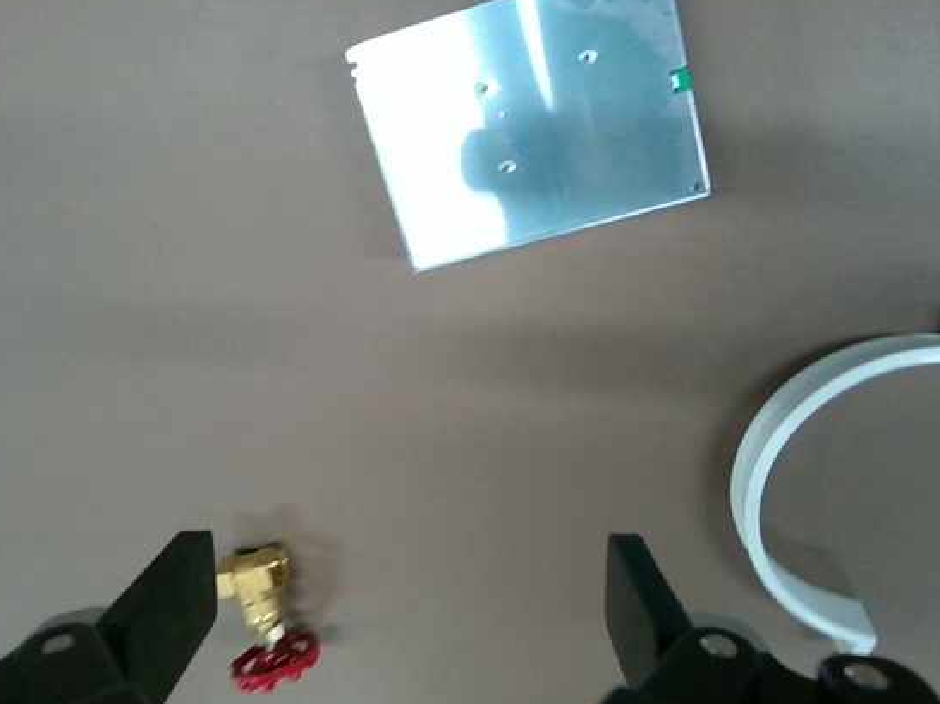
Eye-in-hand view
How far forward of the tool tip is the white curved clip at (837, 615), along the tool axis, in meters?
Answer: 0.172 meters
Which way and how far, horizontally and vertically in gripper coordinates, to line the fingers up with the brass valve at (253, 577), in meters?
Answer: 0.104 meters left; 0.105 meters down
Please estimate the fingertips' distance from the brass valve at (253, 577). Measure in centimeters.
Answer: 25.3 centimeters
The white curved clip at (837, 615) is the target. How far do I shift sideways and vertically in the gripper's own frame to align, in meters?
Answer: 0.212 meters right; 0.109 meters down
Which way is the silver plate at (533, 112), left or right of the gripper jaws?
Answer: right
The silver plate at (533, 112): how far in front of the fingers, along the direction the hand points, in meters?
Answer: 0.120 meters
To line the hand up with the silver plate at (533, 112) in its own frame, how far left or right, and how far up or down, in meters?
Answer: 0.043 meters right; 0.136 meters up
